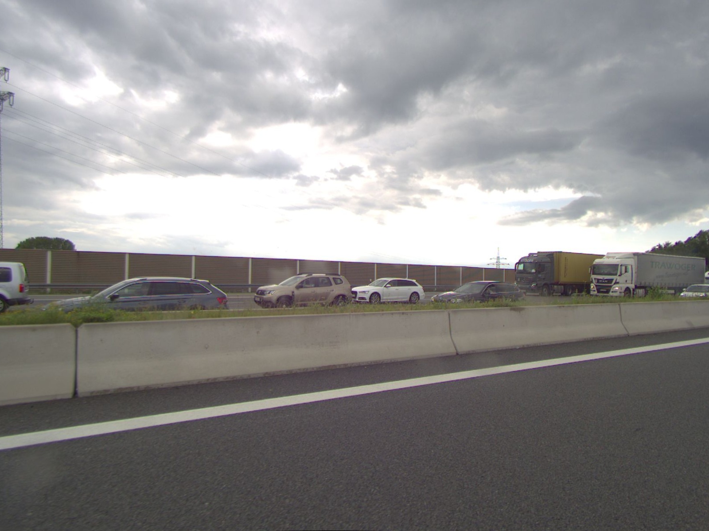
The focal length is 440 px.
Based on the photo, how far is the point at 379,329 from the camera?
7329 mm

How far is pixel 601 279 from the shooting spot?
39.8 m

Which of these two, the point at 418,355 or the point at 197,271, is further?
the point at 197,271

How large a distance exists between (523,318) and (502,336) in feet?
2.95

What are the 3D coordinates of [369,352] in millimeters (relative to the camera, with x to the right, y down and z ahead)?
(234, 1351, 7026)

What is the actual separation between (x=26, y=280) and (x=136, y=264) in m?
17.9

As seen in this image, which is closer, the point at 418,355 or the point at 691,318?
the point at 418,355

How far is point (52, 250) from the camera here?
2985 centimetres

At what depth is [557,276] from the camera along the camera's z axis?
42030 millimetres

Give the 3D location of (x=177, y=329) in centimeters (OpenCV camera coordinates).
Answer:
(-230, 80, 554)

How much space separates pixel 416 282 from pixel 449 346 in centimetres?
1874

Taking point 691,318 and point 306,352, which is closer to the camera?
point 306,352

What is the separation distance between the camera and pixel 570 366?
7245 mm

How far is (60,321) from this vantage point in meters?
4.81

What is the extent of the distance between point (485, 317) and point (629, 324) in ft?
17.7

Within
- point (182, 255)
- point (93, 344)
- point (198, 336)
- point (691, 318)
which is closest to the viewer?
point (93, 344)

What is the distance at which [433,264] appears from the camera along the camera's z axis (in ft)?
178

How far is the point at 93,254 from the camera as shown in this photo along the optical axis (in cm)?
3124

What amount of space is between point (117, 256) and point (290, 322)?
101 feet

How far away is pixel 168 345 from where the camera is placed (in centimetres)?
542

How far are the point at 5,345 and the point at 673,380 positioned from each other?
8517mm

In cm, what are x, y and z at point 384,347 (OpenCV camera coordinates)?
(49, 131, 725)

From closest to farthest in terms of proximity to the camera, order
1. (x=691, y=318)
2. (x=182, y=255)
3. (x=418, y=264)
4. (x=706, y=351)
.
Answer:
(x=706, y=351), (x=691, y=318), (x=182, y=255), (x=418, y=264)
